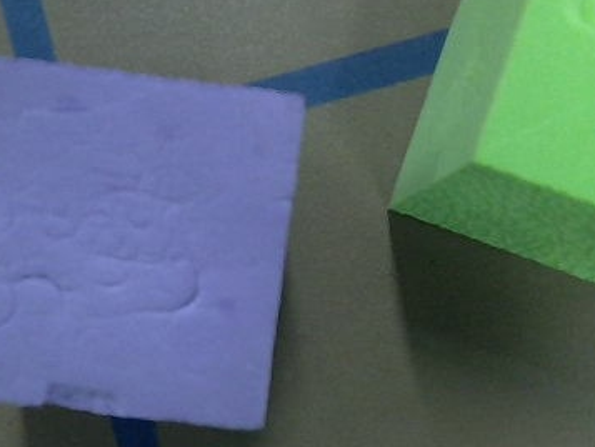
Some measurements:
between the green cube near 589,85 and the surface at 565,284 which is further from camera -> the surface at 565,284
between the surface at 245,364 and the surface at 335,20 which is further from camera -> the surface at 335,20
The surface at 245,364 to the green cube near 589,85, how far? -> roughly 0.078 meters
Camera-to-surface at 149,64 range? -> roughly 0.195 meters
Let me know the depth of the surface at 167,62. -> roughly 0.196 meters
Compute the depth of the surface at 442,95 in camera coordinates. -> roughly 0.182 meters
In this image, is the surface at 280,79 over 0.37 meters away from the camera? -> no
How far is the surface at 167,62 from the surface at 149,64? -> roughly 0.005 meters
